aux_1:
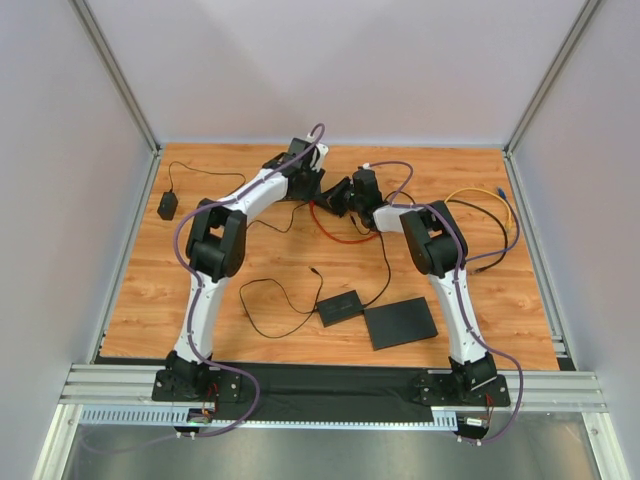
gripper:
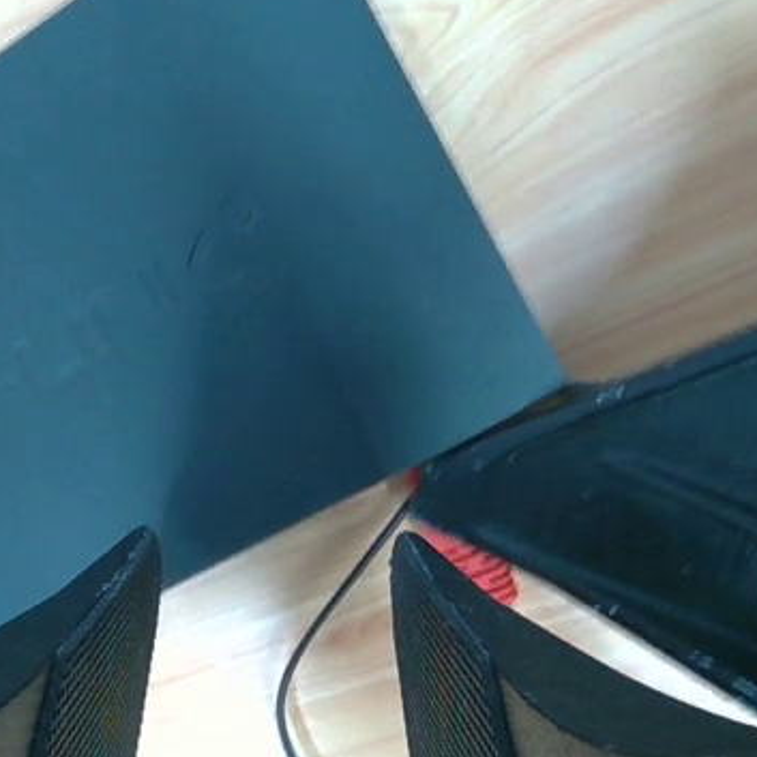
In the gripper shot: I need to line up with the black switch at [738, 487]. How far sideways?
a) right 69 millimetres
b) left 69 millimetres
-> a
